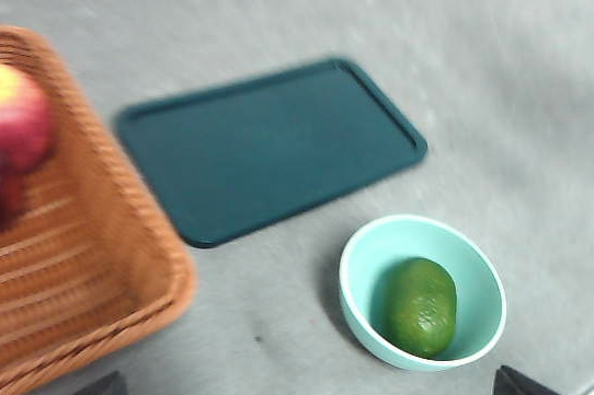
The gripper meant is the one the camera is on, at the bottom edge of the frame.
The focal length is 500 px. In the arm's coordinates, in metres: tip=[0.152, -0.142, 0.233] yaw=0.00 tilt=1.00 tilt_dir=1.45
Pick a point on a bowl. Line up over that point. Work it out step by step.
Bowl: at (478, 328)
Going straight down, the gripper lands: below the picture
Offset right in the picture ≈ 0.149 m
Offset up in the picture ≈ 0.122 m
Picture right, in the arm's axes = (cos(yaw), sin(yaw)) = (cos(0.00), sin(0.00)) = (1.000, 0.000)
Picture up, in the arm's axes = (-sin(yaw), cos(yaw)) = (0.000, 1.000)
Move = offset right × picture right + offset up × picture up = 0.149 × (1.000, 0.000) + 0.122 × (0.000, 1.000) = (0.149, 0.122) m
New position = tip + move = (0.152, -0.142) + (0.149, 0.122) = (0.301, -0.020) m
Distance to move = √(0.149² + 0.122²) = 0.193 m
Lined up before the move (within 0.02 m)? 0.193 ≥ 0.02, so no
